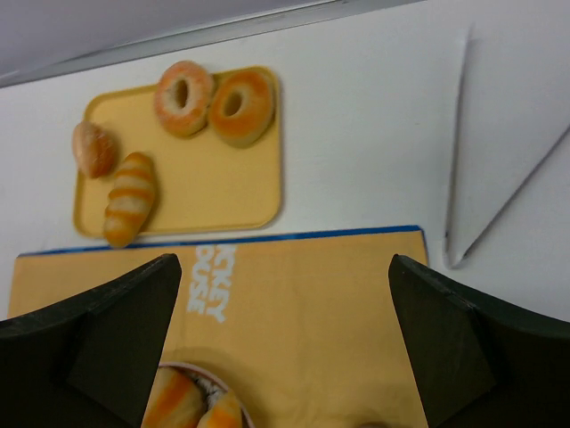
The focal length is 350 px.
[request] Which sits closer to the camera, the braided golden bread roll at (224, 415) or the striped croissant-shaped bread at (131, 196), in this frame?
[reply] braided golden bread roll
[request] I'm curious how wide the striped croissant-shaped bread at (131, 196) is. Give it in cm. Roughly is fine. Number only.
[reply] 5
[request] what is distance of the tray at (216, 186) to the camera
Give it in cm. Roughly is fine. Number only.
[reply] 46
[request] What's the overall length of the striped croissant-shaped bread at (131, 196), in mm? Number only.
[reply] 126
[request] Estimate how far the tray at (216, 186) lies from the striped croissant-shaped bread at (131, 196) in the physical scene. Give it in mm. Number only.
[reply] 107
